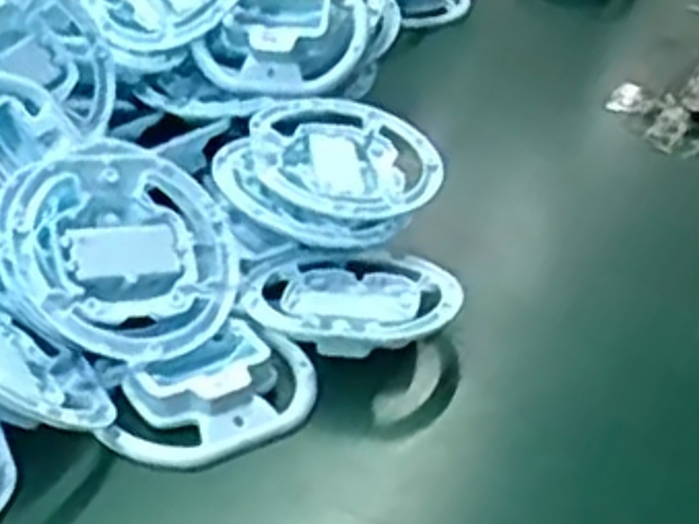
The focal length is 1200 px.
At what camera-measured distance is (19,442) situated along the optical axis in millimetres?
525

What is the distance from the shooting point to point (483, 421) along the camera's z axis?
55.5 centimetres

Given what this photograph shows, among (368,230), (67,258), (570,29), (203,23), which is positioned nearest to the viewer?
(67,258)

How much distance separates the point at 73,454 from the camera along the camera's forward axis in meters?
0.53

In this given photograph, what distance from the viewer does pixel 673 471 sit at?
20.24 inches

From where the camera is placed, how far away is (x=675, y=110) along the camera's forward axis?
808 mm

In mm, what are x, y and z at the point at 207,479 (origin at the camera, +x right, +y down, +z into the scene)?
(-61, 94, 520)

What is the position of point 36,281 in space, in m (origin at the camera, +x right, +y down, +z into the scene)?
(-0.138, 0.009, 0.536)

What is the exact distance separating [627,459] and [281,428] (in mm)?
155

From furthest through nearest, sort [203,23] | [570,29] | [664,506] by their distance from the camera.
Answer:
[570,29], [203,23], [664,506]

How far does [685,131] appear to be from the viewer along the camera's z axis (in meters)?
0.79

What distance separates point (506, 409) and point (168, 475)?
16.0 cm

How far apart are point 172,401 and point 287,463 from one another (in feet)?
0.19

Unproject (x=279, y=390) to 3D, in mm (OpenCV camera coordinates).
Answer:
(-33, 61, 571)

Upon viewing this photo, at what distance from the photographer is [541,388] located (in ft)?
1.90

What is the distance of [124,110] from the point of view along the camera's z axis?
718 mm

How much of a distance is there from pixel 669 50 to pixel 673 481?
0.46 meters

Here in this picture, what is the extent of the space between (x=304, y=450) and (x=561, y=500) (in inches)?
4.55

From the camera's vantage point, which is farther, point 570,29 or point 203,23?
point 570,29

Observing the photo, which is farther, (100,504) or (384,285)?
(384,285)

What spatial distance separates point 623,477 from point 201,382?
0.625 ft

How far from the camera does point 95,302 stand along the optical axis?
1.813 ft

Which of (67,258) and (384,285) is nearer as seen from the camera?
(67,258)
